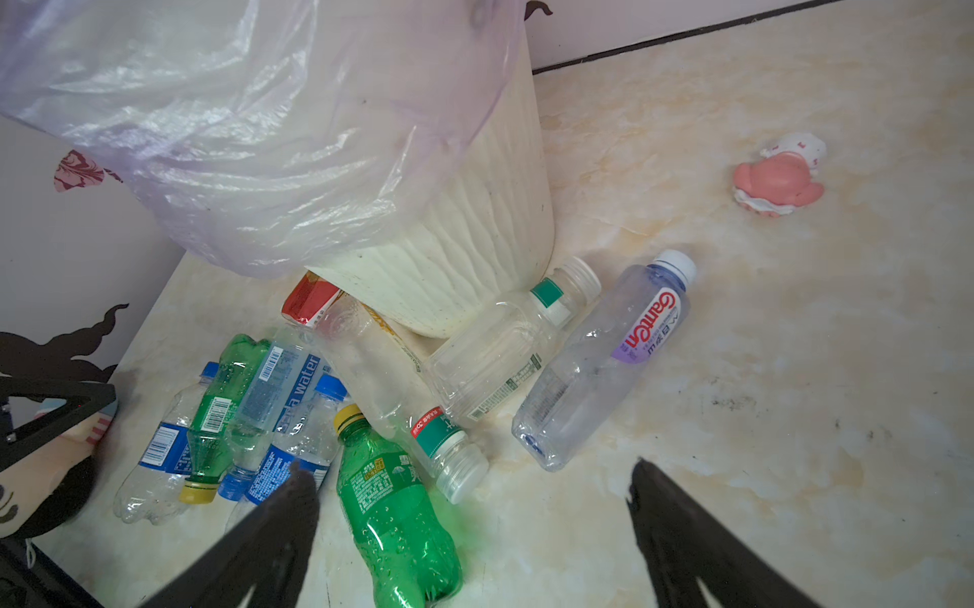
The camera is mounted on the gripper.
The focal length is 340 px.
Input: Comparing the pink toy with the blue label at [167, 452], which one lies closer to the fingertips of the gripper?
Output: pink toy
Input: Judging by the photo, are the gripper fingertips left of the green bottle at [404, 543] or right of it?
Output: right
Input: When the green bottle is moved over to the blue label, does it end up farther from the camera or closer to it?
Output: farther
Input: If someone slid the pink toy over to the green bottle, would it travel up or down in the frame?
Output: down
